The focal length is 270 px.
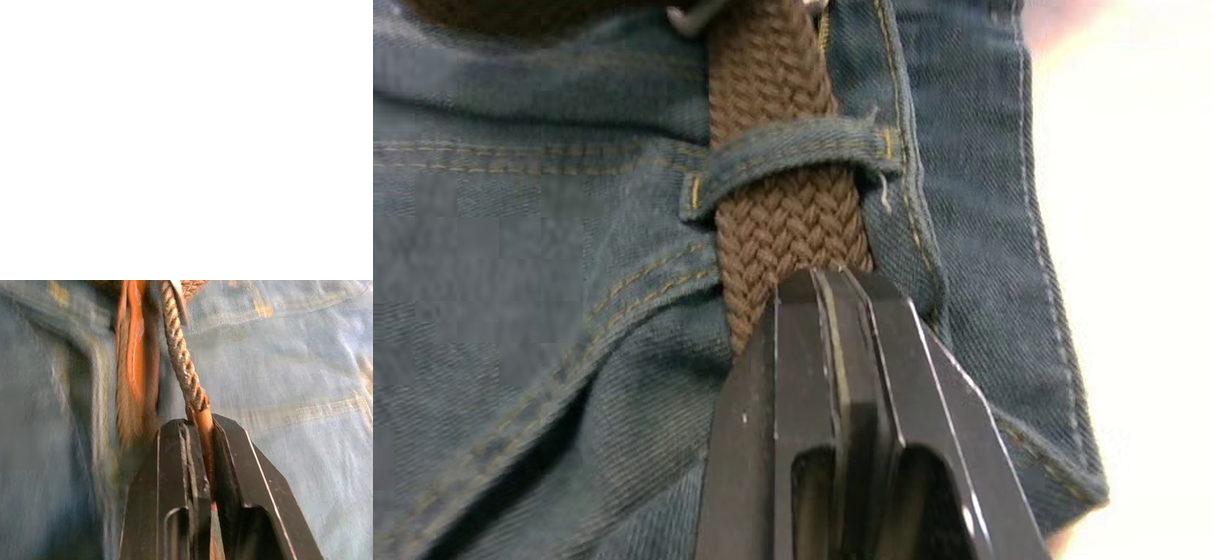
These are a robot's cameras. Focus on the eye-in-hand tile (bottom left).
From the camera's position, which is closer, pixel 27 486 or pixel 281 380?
pixel 27 486

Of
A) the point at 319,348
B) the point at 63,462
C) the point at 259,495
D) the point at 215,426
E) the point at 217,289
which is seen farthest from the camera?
the point at 319,348

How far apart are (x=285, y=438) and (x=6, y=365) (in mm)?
161

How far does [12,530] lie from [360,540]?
0.201m

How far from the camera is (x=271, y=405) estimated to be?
18.1 cm

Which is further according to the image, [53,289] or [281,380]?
[281,380]

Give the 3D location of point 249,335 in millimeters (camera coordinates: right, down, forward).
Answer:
(45, -61, 192)

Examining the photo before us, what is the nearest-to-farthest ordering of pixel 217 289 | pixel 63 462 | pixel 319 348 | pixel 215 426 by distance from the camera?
pixel 215 426 < pixel 63 462 < pixel 217 289 < pixel 319 348

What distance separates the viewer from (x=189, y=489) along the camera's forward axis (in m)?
0.064

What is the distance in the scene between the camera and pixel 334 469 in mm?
191

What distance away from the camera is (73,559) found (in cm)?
9.6

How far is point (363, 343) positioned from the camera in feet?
0.873

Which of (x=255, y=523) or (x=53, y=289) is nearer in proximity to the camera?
(x=255, y=523)

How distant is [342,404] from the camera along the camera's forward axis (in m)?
0.220

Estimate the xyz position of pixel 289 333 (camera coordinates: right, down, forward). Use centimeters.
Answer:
(8.4, -7.1, 21.8)

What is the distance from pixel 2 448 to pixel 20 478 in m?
0.014

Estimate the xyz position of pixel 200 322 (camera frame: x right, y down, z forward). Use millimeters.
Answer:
(9, -63, 170)

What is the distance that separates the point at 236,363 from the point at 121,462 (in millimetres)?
106

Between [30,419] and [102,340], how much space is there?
4.6cm

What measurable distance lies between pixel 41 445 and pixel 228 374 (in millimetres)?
114

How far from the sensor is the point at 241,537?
0.065 meters

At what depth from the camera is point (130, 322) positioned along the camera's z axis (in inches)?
4.39

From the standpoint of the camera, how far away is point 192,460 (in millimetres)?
71
